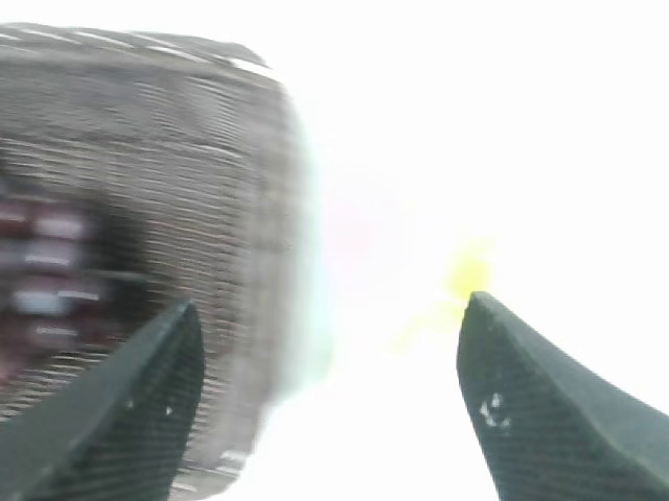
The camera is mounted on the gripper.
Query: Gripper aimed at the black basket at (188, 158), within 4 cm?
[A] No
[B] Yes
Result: A
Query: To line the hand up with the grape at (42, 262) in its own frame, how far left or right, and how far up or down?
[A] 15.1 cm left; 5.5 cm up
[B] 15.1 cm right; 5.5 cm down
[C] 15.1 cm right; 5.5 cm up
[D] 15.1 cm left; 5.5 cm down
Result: D
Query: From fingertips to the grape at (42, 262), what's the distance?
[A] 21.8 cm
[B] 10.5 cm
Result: A
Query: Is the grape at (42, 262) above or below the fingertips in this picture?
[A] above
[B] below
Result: A
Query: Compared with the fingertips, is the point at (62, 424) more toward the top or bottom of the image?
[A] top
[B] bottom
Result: B
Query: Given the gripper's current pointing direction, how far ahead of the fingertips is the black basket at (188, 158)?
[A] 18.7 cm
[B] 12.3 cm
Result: A
